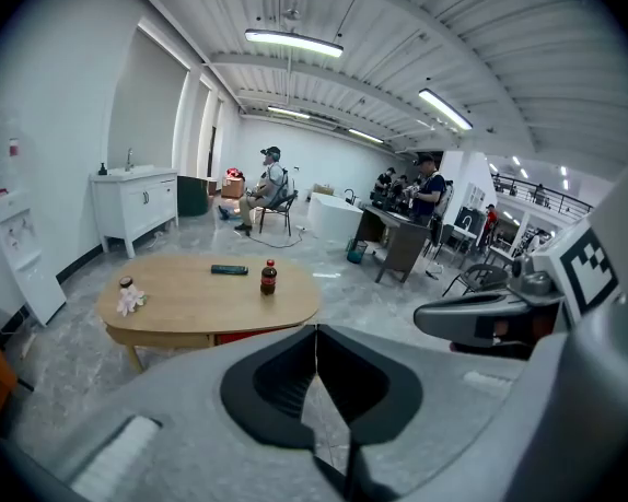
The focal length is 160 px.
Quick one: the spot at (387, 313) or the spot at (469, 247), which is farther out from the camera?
The spot at (469, 247)
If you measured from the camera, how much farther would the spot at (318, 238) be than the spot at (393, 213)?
About 0.88 m
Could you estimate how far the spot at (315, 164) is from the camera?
About 5.17 m
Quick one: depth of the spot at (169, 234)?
About 1.72 m
